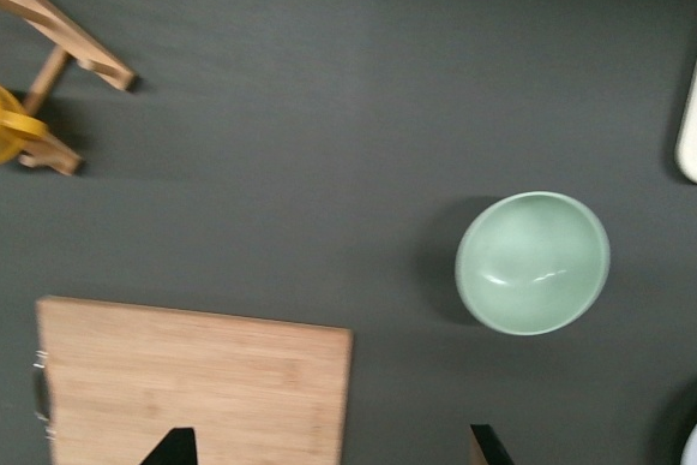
<question>Does the TCP fall short of the board at (134, 371) after 0.25 m along its heading? Return a boolean.</question>
<answer>True</answer>
<question>What's the horizontal offset of the board at (134, 371) from the tool tip in this view?</question>
<answer>Left 0.240 m</answer>
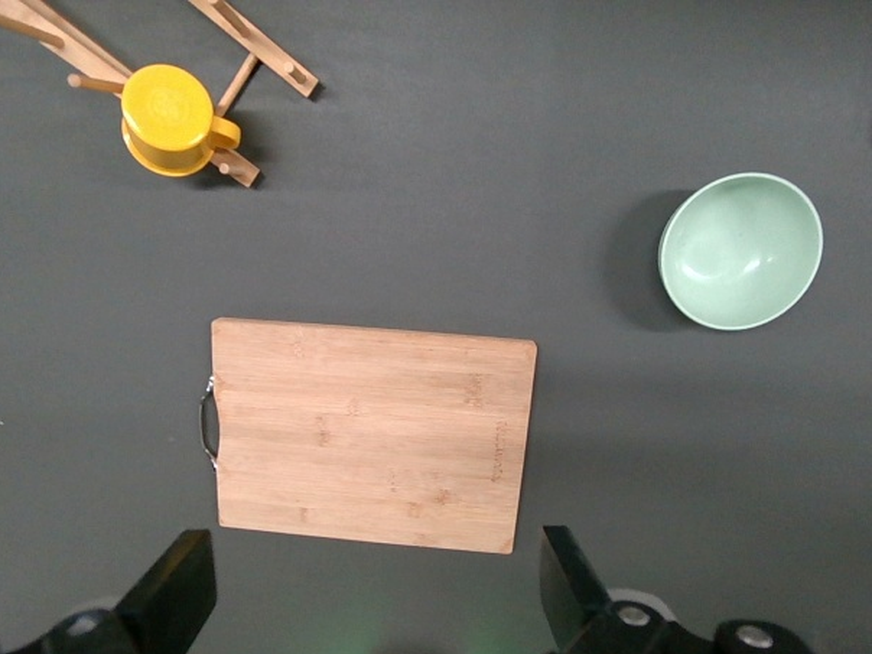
<question>Does the TCP fall short of the board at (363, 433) after 0.3 m along its heading? Return a boolean.</question>
<answer>True</answer>
<question>What's the horizontal offset of the board from the tool tip in this view?</question>
<answer>Left 0.044 m</answer>
